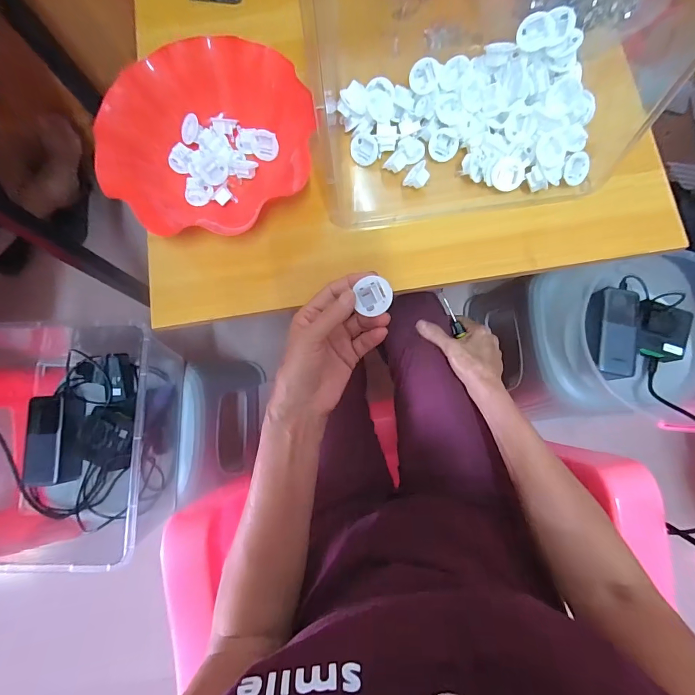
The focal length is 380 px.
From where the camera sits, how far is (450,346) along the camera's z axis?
1.523ft

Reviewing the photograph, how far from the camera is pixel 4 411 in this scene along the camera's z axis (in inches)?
32.76

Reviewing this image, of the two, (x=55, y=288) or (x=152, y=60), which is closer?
(x=152, y=60)

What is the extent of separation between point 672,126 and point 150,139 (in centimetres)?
128.4

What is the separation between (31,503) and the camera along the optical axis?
595 mm

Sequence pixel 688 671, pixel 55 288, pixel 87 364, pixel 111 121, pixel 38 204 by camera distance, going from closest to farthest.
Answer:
1. pixel 688 671
2. pixel 111 121
3. pixel 87 364
4. pixel 38 204
5. pixel 55 288

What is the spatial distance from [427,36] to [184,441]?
2.165ft

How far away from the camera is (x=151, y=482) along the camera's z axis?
1.864ft

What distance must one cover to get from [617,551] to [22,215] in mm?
887

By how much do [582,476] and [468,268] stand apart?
0.248 meters

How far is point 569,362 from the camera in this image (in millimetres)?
587

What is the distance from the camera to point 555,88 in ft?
1.266

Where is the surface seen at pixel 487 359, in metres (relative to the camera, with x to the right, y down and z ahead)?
(0.168, 0.014, 0.450)

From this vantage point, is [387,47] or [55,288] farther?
[55,288]

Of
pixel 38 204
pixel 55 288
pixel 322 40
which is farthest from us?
pixel 55 288

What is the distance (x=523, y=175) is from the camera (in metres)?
0.409

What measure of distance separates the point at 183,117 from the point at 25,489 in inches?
23.70

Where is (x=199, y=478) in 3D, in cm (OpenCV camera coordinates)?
(-24.2, 21.5, 61.3)

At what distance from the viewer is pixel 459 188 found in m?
0.435

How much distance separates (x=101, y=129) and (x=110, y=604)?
208.2 centimetres

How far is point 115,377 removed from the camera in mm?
575

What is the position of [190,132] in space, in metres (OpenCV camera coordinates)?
(-0.187, -0.255, 0.446)

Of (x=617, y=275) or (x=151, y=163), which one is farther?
(x=617, y=275)
